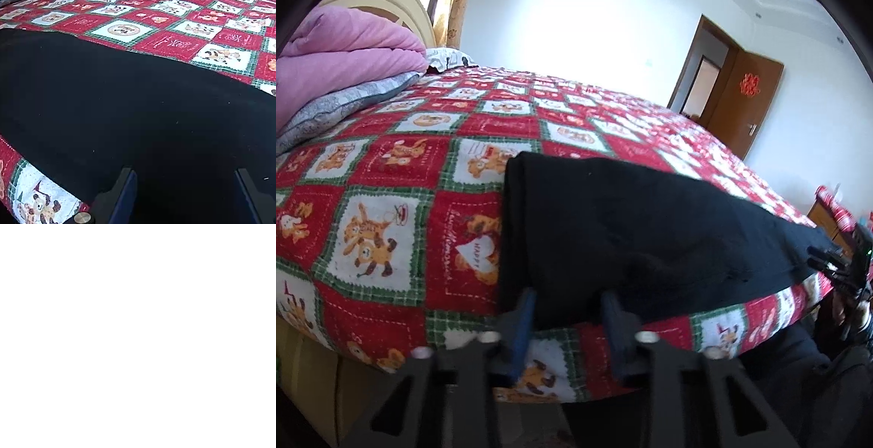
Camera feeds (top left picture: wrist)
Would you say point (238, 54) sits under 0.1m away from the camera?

no

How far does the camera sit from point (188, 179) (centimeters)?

about 14.7cm

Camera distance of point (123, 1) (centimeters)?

about 53.5cm

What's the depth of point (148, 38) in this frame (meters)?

about 0.343m

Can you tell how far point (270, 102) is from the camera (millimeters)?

about 190mm

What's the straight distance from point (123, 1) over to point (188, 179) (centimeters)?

about 51.4cm

